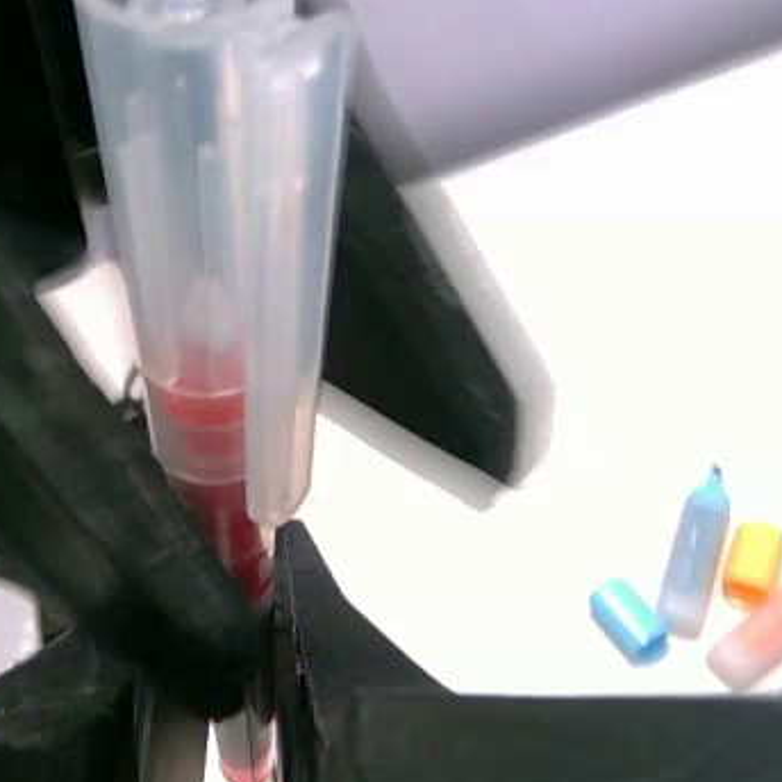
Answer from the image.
Actual length of the orange cap at (755, 551), please.
[1] 6.3 inches
[2] 3.3 inches
[3] 11.8 inches
[4] 1.8 inches

4

For this image, determine the depth of the light-blue marker at (701, 535).
[1] 7.1 inches
[2] 19.0 inches
[3] 31.0 inches
[4] 11.7 inches

2

